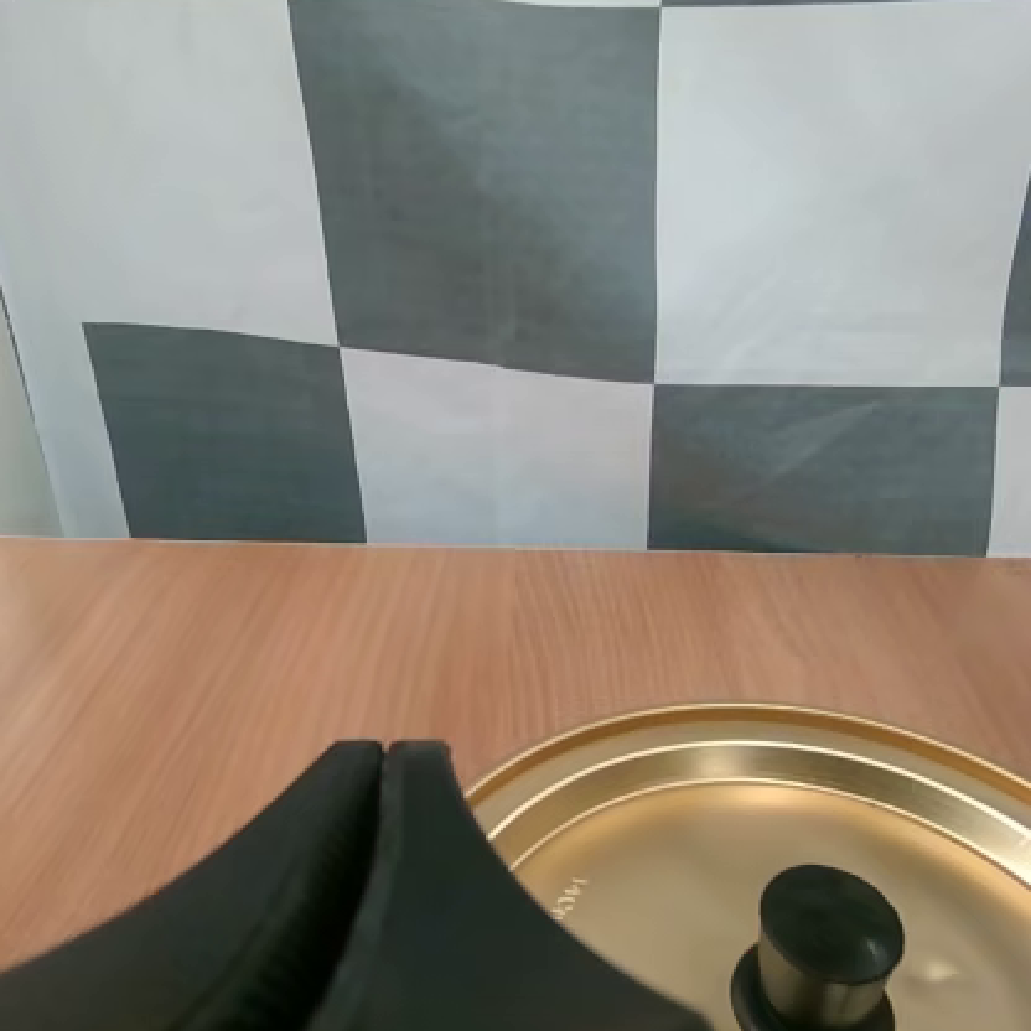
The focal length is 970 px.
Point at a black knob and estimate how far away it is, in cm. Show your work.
Pixel: (809, 997)
Edges: (751, 949), (882, 993)
Apparent size = sqrt((882 - 751)^2 + (993 - 949)^2) = 138 px
Real size: about 2.1 cm
Depth = focal length * real size / apparent size = 970 * 2.1 / 138 = 14.8 cm
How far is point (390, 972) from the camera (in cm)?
6.2
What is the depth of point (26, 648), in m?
0.394
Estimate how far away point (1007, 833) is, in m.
0.210
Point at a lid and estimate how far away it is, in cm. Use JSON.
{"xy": [967, 960], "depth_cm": 18.9}
